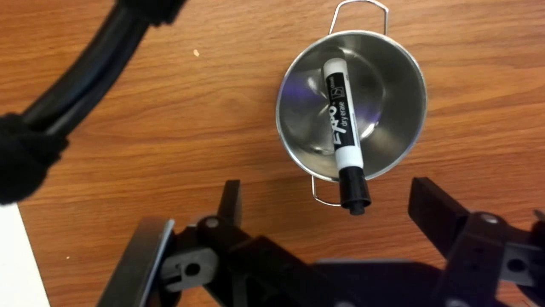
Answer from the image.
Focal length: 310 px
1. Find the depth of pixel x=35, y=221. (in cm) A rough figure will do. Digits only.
30
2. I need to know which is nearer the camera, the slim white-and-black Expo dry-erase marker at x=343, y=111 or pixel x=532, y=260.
pixel x=532, y=260
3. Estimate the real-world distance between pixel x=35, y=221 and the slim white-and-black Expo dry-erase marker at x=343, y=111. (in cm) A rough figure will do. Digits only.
31
